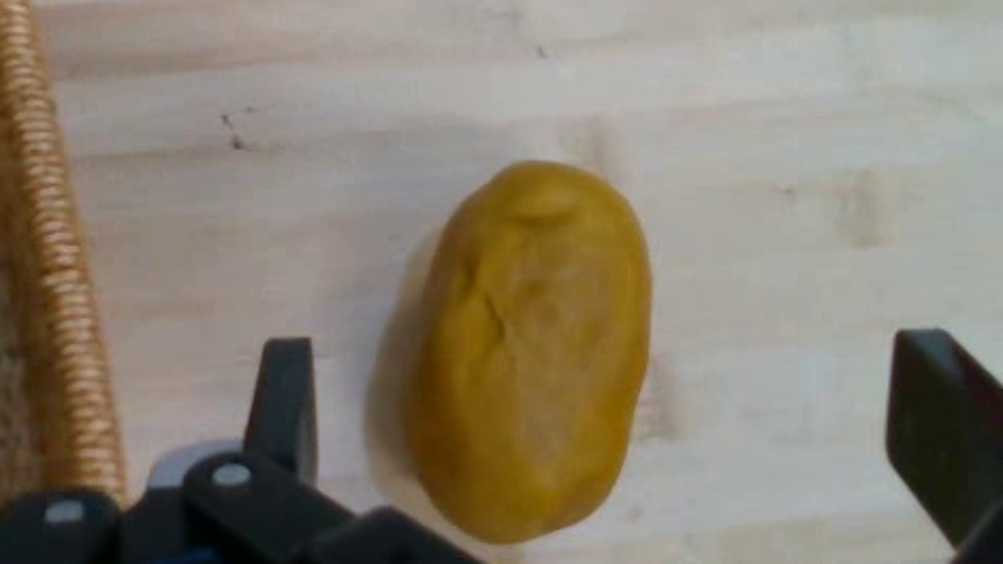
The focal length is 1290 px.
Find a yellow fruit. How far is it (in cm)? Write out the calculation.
Position in the image: (517, 406)
Edges: (494, 542), (566, 166)
Apparent size = √((566 − 494)² + (542 − 166)²) = 383 px
Actual size ≈ 9.2 cm
Distance from the camera = focal length × actual size ÷ apparent size = 1290 × 9.2 ÷ 383 = 31.0 cm
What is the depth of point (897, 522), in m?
0.343
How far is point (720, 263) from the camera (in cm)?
36.8
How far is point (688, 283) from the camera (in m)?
0.365
